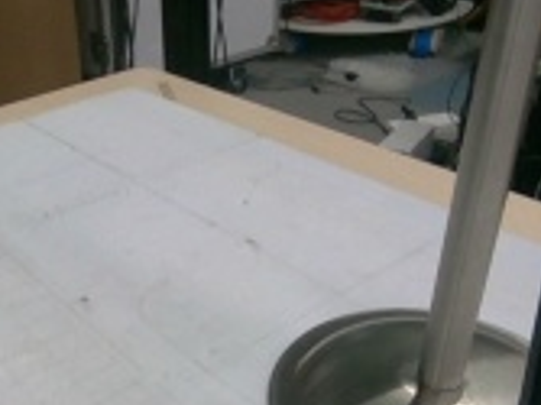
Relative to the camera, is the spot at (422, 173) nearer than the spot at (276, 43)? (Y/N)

Y

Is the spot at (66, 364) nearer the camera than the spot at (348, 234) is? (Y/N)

Y

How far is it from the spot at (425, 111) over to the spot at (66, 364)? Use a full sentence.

In the real scene, the spot at (425, 111) and the spot at (66, 364) are separated by 2.235 meters, point to point.

